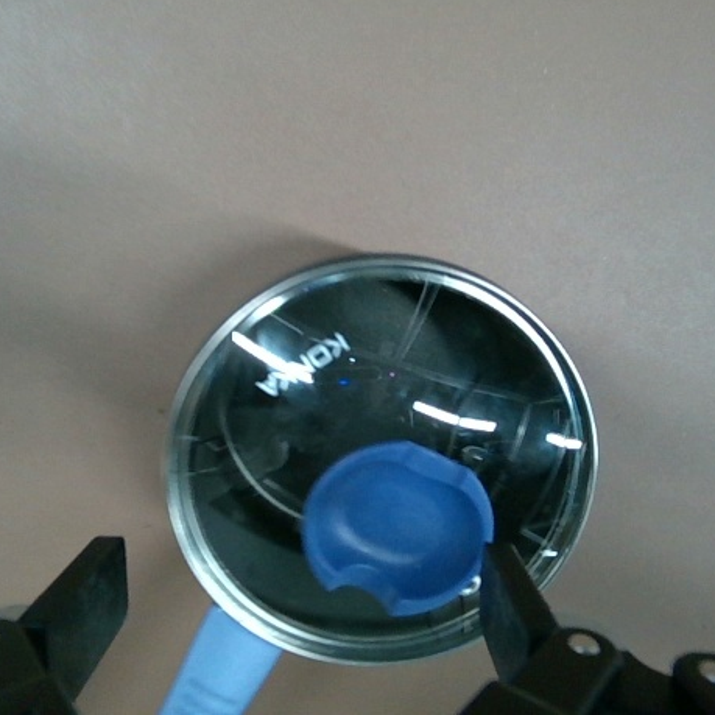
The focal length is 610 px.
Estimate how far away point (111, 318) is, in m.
0.31
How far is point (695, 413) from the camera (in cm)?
33.1
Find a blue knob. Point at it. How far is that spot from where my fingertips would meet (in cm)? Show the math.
Where the fingertips would meet: at (305, 576), depth ≈ 16.4 cm
Blue knob: at (401, 527), depth ≈ 19.9 cm
Forward = object depth − fingertip depth = 19.9 − 16.4 = 3.5 cm
Right of the fingertips ≈ 3.0 cm
Down from the fingertips ≈ -0.3 cm
Total distance = √(forward² + right² + down²) = √(3.5² + 3.0² + (-0.3)²) = 4.6 cm
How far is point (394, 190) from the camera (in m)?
0.30
